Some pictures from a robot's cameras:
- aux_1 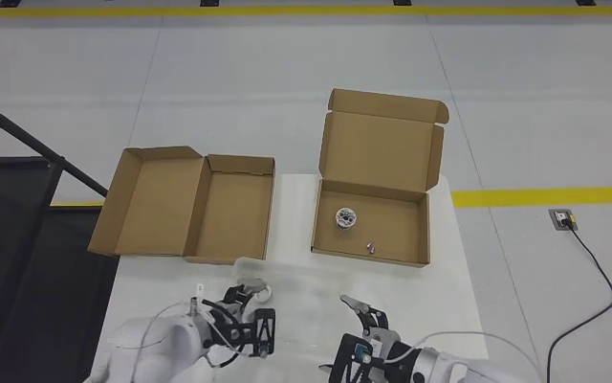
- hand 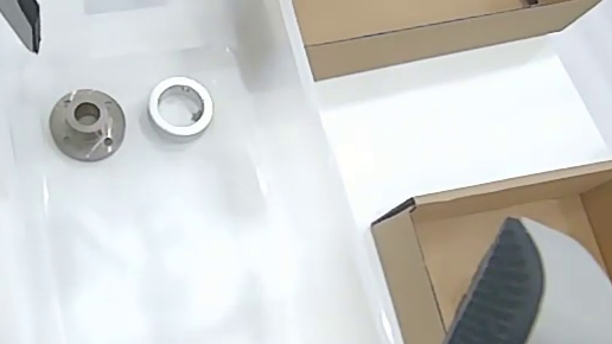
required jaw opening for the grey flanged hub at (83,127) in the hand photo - 5.5 cm.
